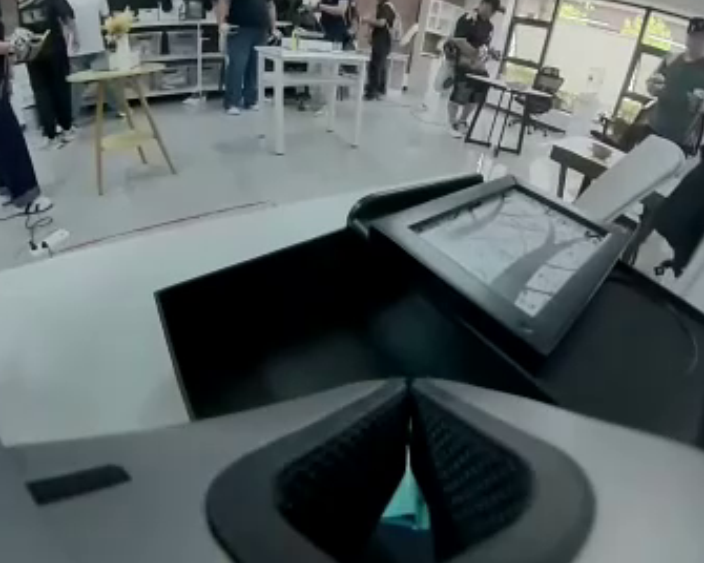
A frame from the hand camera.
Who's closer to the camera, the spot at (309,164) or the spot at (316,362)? That's the spot at (316,362).
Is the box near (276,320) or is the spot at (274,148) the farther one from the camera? The spot at (274,148) is the more distant one.
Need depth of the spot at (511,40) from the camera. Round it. Around 3.8 m.
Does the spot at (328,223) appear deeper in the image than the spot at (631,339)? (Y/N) Y
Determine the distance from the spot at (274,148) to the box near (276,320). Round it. It comes to 2.7 m.
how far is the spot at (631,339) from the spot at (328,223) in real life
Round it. About 0.3 m apart.
